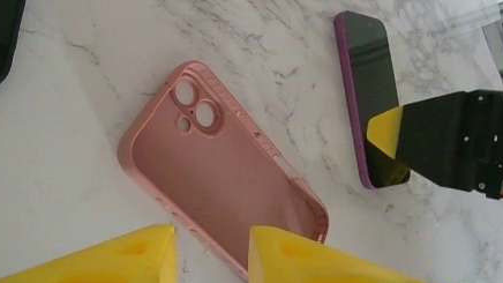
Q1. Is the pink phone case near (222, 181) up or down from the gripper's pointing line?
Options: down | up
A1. down

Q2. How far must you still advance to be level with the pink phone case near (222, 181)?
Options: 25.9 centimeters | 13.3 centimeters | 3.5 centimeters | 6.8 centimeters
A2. 13.3 centimeters

